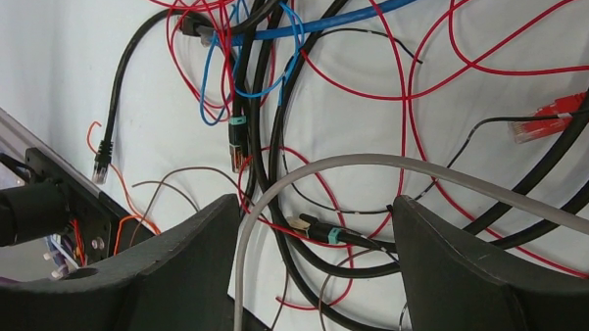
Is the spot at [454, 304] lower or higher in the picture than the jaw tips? In the picture, the spot at [454, 304] appears lower than the jaw tips.
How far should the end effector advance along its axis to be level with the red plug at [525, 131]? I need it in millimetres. About 41 mm.
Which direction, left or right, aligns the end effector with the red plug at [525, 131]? Looks like right.
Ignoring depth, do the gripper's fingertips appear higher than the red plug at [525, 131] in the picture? No.
